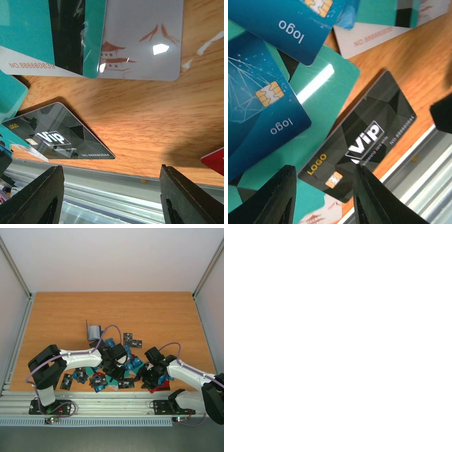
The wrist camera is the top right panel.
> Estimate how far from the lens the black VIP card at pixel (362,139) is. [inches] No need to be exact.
Looks like 5 inches.
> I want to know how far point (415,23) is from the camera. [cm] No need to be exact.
It's 11 centimeters away.
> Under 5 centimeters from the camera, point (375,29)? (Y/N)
N
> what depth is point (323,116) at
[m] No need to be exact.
Its depth is about 0.10 meters.
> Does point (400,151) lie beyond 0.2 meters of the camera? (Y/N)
N
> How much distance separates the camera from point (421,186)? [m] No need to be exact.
Approximately 0.18 meters.
